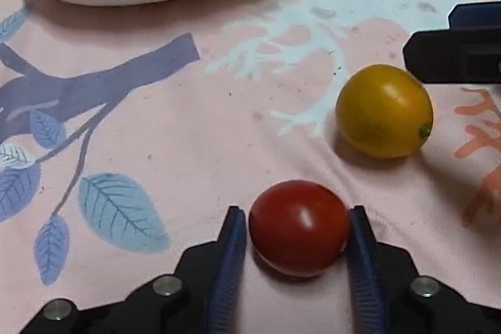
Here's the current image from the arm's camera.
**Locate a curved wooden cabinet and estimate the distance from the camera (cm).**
I can't spot any curved wooden cabinet.

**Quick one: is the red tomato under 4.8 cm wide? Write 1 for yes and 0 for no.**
1

